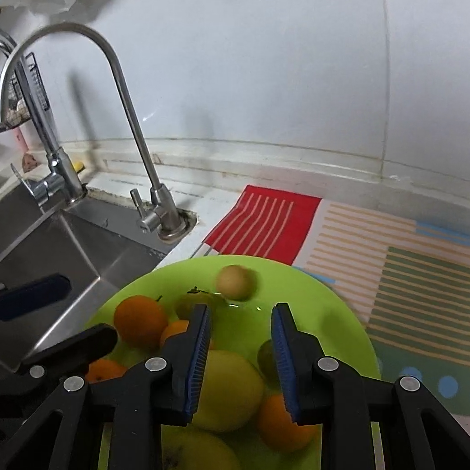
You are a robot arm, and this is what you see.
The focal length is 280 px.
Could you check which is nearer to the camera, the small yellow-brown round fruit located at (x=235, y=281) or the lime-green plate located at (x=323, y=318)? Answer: The lime-green plate
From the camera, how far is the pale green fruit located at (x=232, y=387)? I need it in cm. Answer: Around 12.6 centimeters
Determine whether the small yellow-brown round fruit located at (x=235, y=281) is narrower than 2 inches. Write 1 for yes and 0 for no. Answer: 1
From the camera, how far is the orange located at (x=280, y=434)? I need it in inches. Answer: Around 4.5 inches
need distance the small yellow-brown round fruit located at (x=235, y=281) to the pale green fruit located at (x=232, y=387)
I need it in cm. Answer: Around 9.5 centimeters
